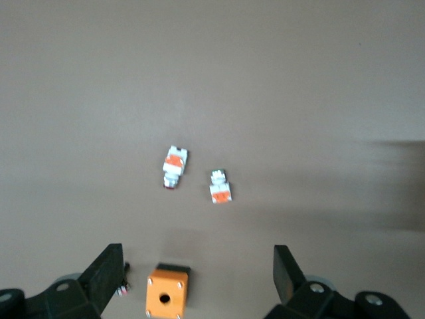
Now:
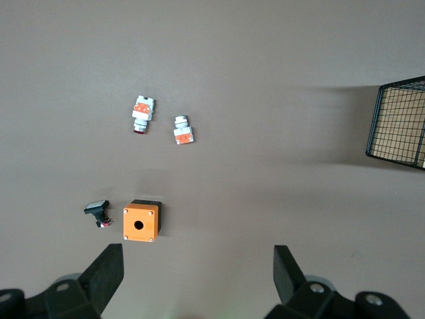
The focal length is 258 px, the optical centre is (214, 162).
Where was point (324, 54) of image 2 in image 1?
[384, 104]
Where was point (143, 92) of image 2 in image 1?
[176, 142]
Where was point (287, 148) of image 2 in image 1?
[341, 210]
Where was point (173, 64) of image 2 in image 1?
[211, 112]
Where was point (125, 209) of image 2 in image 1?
[150, 277]
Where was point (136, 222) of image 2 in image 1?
[162, 296]
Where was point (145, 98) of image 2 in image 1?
[178, 149]
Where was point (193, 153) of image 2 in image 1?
[230, 212]
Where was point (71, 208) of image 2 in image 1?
hidden
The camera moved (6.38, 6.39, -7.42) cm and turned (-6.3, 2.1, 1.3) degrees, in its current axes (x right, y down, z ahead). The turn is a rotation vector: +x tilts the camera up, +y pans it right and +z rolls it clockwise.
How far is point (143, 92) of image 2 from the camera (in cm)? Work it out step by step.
Same point in image 1: (176, 142)
Lens distortion: small
With the camera's turn undone = (176, 142) rotated by (6.3, -2.1, -1.3) degrees = (165, 114)
Shift in x = 165 − 143 = 22 px
Pixels from centre = 165 − 214 = -49 px
Depth = (focal length × move right − pixels from centre × move ahead) ÷ shift = (258 × 6.38 − (-49) × (-7.42)) ÷ 22 = (1646.04 − 363.58) ÷ 22 = 1282.46 ÷ 22 = 58.3 cm
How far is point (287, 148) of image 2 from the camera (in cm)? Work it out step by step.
Same point in image 1: (341, 210)
Lens distortion: small
With the camera's turn undone = (341, 210) rotated by (6.3, -2.1, -1.3) degrees = (329, 178)
Shift in x = 329 − 287 = 42 px
Pixels from centre = 329 − 214 = 115 px
Depth = (focal length × move right − pixels from centre × move ahead) ÷ shift = (258 × 6.38 − 115 × (-7.42)) ÷ 42 = (1646.04 − (-853.3)) ÷ 42 = 2499.34 ÷ 42 = 59.5 cm
